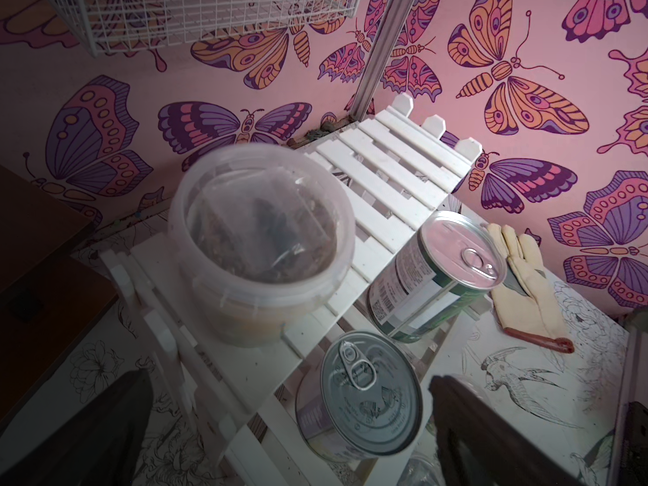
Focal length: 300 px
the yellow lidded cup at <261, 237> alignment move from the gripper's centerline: left 0.4 inches, up 1.5 inches
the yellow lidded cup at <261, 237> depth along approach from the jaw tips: 1.0 inches
